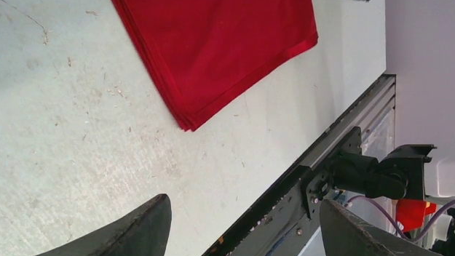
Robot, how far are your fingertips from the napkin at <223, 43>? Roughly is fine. Approx. 8 inches
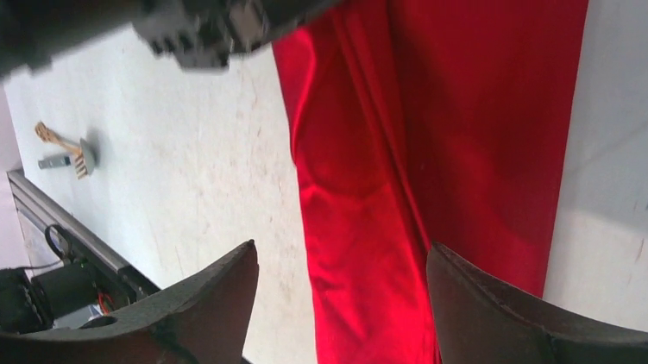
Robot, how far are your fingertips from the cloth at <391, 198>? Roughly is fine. Approx. 2 inches
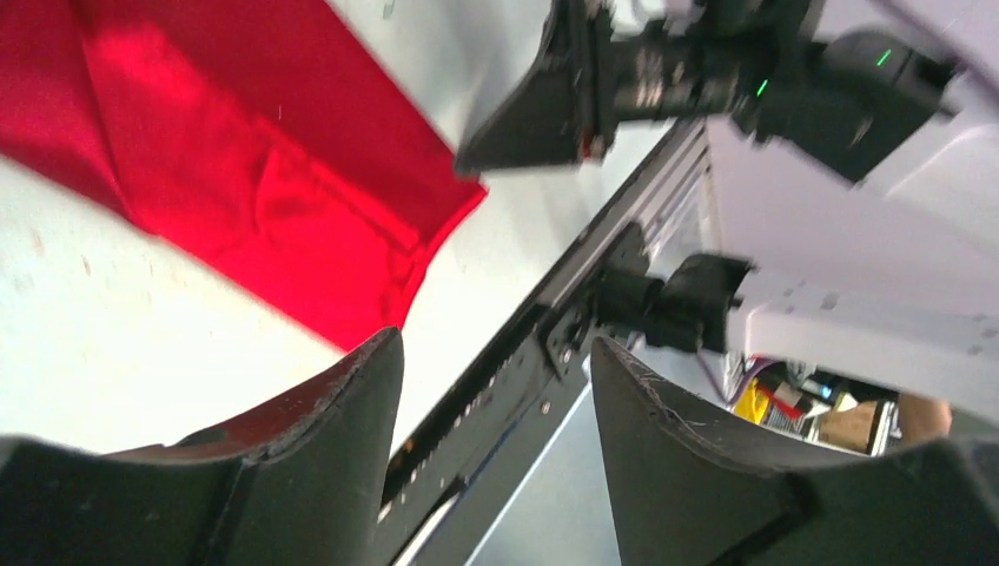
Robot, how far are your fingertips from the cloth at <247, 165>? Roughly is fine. Approx. 8 inches
